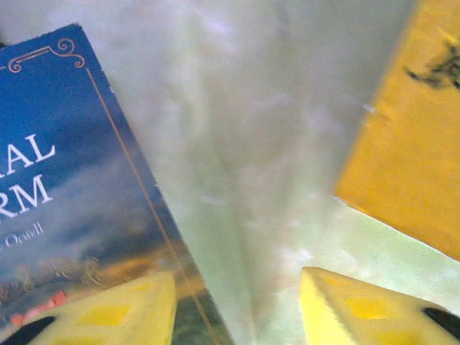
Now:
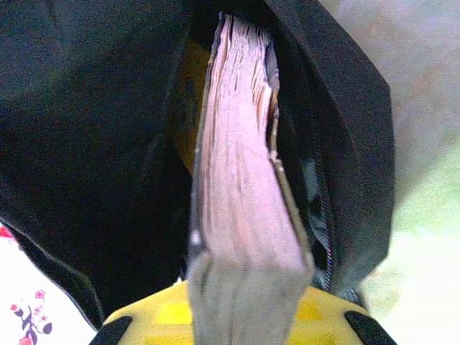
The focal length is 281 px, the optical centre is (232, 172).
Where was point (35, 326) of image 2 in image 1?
out of view
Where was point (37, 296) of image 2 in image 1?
out of view
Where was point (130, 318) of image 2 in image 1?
on the gripper
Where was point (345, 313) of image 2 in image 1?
on the gripper
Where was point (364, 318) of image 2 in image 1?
on the gripper
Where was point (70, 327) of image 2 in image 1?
out of view
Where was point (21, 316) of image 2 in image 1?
out of view
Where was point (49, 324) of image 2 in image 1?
out of view
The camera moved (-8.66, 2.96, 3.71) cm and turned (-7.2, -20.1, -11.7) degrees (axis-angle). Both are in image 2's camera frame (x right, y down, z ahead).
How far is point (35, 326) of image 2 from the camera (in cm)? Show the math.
Same point in image 1: out of view, so can't triangulate
Estimated depth ≈ 57.9 cm
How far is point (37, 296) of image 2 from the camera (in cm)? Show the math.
Same point in image 1: out of view, so can't triangulate
Estimated depth ≈ 59.1 cm
